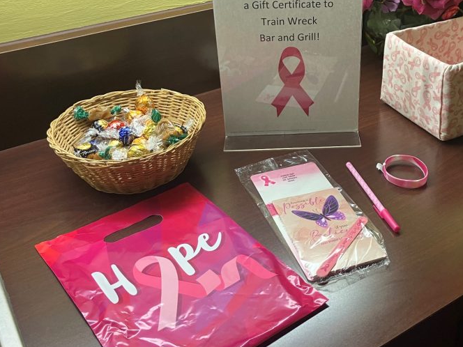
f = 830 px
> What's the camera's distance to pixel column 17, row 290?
0.994 metres
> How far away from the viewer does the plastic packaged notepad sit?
1.094 metres
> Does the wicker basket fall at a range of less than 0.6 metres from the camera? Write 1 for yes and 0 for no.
0
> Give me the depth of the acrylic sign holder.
1.220 metres
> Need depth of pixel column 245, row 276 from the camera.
1.006 metres
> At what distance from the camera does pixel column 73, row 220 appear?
1.096 metres
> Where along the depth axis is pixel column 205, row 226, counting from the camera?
1.080 metres
